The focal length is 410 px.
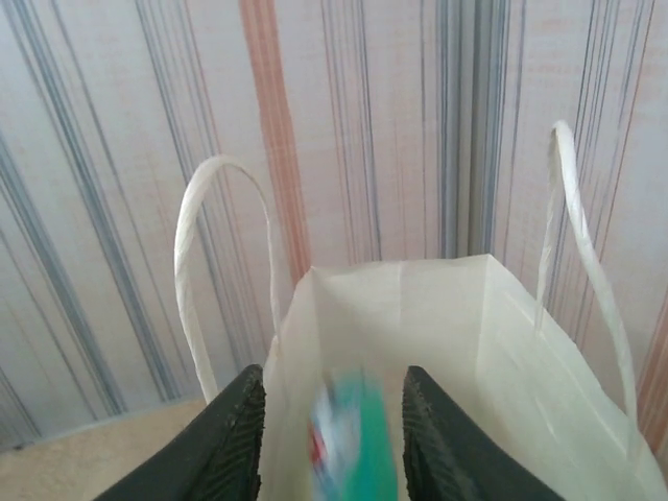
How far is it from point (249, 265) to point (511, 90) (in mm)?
395

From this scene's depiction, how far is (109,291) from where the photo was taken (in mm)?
524

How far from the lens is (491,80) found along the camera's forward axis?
50.9 centimetres

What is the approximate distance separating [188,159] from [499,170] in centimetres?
39.4

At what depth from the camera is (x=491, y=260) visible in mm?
252

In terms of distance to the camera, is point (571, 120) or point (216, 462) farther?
point (571, 120)

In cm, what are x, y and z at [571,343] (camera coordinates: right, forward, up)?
(12.6, 21.5, -5.0)

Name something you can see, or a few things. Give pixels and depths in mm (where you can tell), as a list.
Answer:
- blurred teal packet (360, 438)
- paper bag (491, 334): 260 mm

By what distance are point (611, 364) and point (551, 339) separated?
277mm

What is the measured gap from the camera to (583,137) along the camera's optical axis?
404 millimetres

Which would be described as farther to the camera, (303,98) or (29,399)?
(29,399)

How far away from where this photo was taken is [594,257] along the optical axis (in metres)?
0.423

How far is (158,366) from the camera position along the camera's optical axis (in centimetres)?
58.4

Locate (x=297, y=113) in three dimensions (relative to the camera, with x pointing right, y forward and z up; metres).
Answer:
(-0.041, 0.499, 0.164)

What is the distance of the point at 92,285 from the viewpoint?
51.5 centimetres

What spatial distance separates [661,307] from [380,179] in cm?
33.6

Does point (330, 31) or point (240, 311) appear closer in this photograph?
point (330, 31)

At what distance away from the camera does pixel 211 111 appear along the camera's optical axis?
18.61 inches
